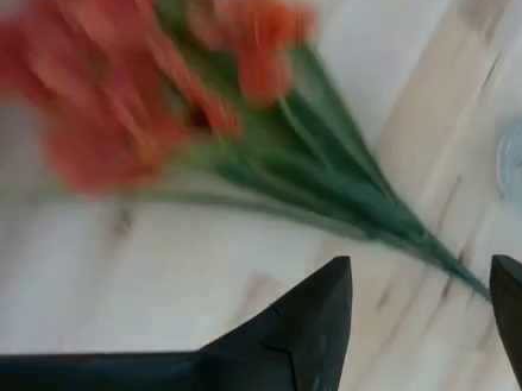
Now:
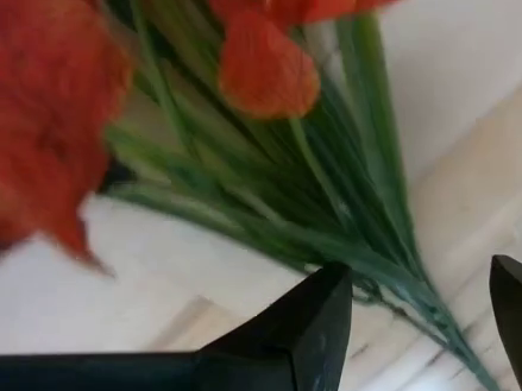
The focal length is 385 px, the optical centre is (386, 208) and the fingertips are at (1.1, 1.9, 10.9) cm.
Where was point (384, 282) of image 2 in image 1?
[382, 226]
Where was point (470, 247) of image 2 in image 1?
[433, 185]
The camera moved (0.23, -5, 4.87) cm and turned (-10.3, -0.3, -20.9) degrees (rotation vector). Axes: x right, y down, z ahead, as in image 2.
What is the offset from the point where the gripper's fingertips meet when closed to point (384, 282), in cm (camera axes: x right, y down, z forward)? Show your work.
Match in image 1: (382, 226)
Lens distortion: small
With the camera's turn undone = (382, 226) rotated by (10.3, 0.3, 20.9) degrees = (390, 156)
Shift in y = 156 - 282 = -126 px
Pixels from centre = 156 - 208 = -52 px
Depth = (focal length * move down - pixels from centre * move ahead) / shift = (385 * (-5) - (-52) * 4.87) / (-126) = (-1925 - (-253.24)) / (-126) = -1671.76 / (-126) = 13.3 cm
Right of the camera = (x - centre x) * depth / focal length = (384 - 386) * 13.3 / 385 = -0.1 cm
Down from the camera = (y - centre y) * depth / focal length = (282 - 208) * 13.3 / 385 = 2.6 cm
From the fingertips = (right, down, depth) - fingertips = (-0.1, 2.6, 13.3) - (1.1, 1.9, 10.9) = (-1.2, 0.7, 2.4) cm
Between the fingers? no
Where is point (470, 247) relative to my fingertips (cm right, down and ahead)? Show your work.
Match in image 1: (433, 185)
Lens distortion: small
With the camera's turn undone = (433, 185) rotated by (10.3, 0.3, 20.9) degrees = (454, 135)
Shift in y = 135 - 247 = -112 px
Pixels from centre = 135 - 208 = -73 px
Depth = (focal length * move down - pixels from centre * move ahead) / shift = (385 * (-5) - (-73) * 4.87) / (-112) = (-1925 - (-355.51)) / (-112) = -1569.49 / (-112) = 14.0 cm
Right of the camera = (x - centre x) * depth / focal length = (470 - 386) * 14.0 / 385 = 3.1 cm
Down from the camera = (y - centre y) * depth / focal length = (247 - 208) * 14.0 / 385 = 1.4 cm
From the fingertips = (right, down, depth) - fingertips = (3.1, 1.4, 14.0) - (1.1, 1.9, 10.9) = (2.0, -0.5, 3.1) cm
Between the fingers? no
